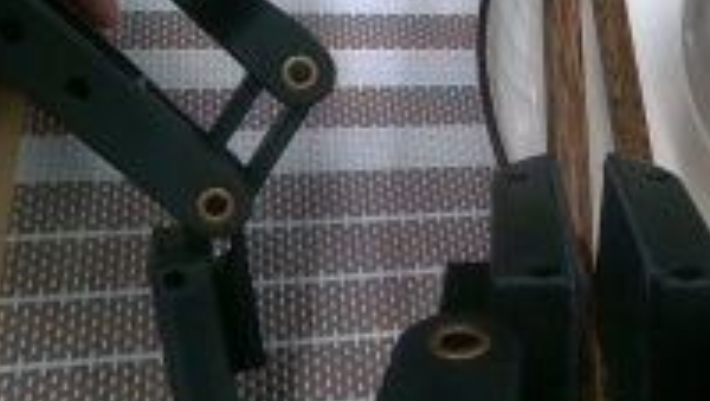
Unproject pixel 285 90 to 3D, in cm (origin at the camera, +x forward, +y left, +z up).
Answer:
(11.2, 0.9, 1.5)

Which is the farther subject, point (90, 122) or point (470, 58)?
point (470, 58)

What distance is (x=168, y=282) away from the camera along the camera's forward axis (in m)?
0.115

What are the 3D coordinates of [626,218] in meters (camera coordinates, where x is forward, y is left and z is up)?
(0.085, -0.031, -0.002)

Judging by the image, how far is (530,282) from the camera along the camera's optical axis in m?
0.074

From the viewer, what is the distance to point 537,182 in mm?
92

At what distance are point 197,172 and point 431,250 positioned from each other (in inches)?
2.54

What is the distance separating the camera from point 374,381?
0.149m

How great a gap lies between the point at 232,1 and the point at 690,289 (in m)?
0.070

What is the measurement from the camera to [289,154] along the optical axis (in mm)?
174

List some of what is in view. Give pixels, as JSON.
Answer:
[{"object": "plate", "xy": [534, 44]}]

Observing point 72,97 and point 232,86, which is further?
point 232,86

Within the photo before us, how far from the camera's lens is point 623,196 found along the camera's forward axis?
88 mm

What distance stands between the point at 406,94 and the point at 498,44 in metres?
0.033

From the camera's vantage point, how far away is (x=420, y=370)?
68 millimetres

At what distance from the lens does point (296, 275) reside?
15.9cm

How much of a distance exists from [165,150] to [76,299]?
5.7 cm

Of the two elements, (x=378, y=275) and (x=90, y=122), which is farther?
(x=378, y=275)
